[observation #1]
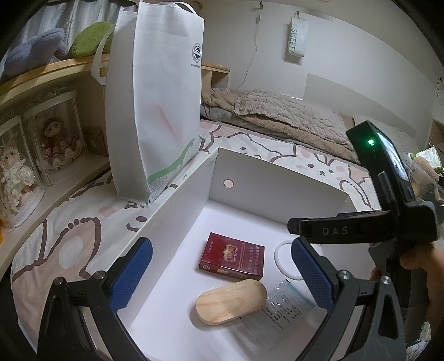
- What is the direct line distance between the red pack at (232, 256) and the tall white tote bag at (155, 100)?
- 26.6 centimetres
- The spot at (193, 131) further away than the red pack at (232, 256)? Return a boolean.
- true
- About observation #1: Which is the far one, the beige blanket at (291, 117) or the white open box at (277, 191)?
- the beige blanket
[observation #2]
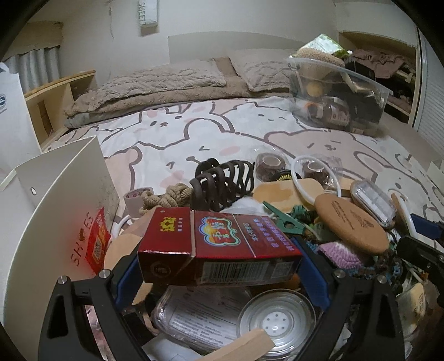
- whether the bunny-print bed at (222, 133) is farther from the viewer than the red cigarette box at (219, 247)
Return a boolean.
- true
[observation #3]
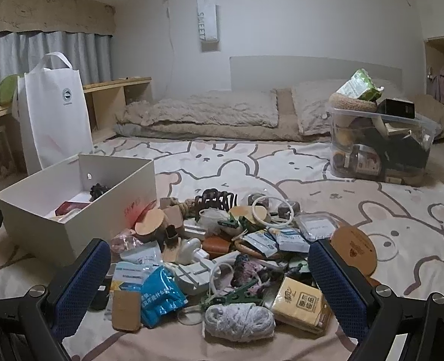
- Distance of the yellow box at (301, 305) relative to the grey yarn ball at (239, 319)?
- 7.5 centimetres
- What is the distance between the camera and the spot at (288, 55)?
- 122.2 centimetres
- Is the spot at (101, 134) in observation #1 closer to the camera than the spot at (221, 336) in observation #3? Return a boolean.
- false
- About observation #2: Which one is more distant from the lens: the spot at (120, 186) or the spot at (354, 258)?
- the spot at (120, 186)
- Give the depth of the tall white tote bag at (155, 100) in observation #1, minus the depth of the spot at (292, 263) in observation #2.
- 14.8 centimetres
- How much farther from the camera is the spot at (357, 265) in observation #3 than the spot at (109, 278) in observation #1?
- 23.5 centimetres
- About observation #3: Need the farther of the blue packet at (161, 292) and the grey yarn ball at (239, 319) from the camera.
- the blue packet
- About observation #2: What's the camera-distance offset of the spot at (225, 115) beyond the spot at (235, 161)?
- 27.1 centimetres
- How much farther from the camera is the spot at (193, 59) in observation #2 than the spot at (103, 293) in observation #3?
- 58.0 centimetres
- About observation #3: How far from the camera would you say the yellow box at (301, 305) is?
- 23.3 centimetres
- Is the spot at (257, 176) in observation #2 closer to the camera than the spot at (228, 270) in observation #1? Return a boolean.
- false
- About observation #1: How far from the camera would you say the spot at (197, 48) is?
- 24.7 centimetres
